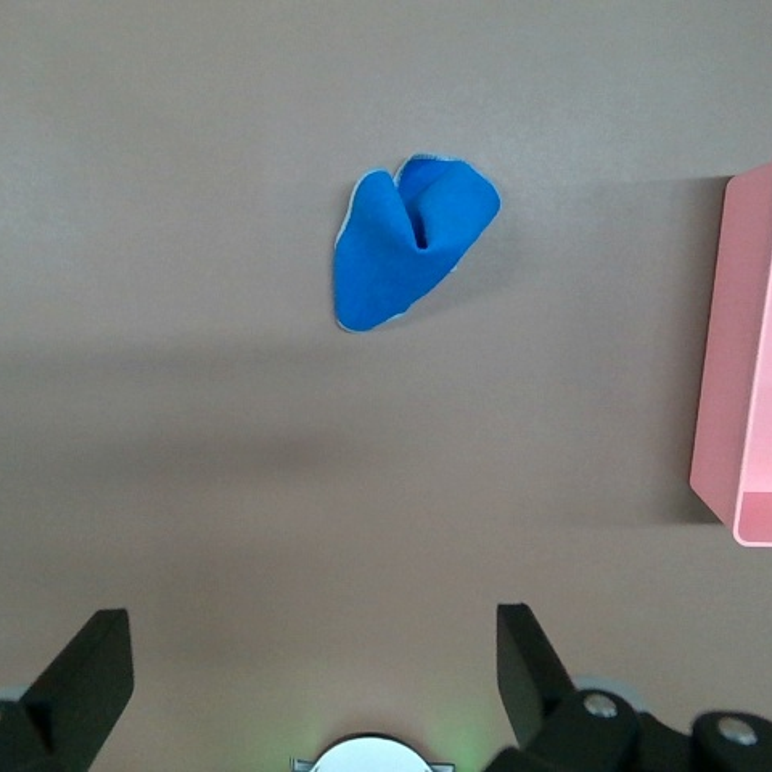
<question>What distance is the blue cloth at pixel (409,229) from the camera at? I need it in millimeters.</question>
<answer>494mm</answer>
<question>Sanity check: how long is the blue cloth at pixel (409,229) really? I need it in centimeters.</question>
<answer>17.8cm</answer>
